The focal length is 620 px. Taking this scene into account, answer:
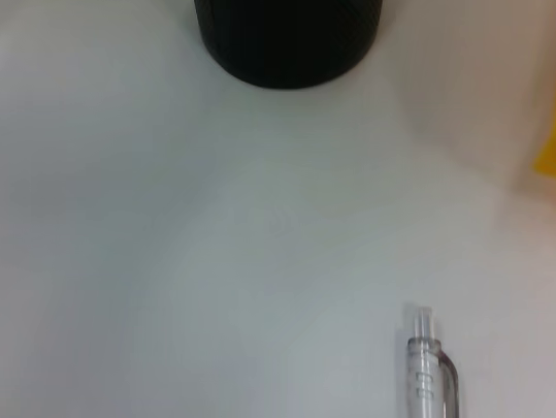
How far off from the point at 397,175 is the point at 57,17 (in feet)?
0.555

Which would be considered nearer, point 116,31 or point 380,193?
point 380,193

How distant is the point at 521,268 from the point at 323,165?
0.082m

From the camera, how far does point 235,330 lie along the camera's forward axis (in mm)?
218

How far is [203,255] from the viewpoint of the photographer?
0.231 meters

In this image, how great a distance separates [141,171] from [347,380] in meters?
0.112

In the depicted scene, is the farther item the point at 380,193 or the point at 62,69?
the point at 62,69

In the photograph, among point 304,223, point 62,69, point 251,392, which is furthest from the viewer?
point 62,69

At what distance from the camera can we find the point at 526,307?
0.719 feet

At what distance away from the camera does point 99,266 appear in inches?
9.06

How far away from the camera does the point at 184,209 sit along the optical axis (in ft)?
0.786

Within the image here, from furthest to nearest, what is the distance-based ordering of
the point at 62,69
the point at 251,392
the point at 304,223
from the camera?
the point at 62,69, the point at 304,223, the point at 251,392

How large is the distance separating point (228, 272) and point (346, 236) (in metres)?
0.046

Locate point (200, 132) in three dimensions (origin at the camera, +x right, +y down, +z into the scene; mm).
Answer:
(-32, -31, 255)

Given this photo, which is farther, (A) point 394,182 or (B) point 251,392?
(A) point 394,182

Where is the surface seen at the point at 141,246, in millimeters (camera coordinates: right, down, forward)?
(-51, 14, 233)

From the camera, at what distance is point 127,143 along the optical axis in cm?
25.3

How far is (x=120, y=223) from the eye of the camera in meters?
0.238

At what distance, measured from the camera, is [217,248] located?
0.761ft

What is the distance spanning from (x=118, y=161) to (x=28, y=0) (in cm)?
10.1

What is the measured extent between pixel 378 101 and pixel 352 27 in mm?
32

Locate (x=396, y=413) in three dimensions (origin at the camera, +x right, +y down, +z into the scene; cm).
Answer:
(3.8, 6.5, 20.1)

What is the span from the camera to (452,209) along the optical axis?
237 mm
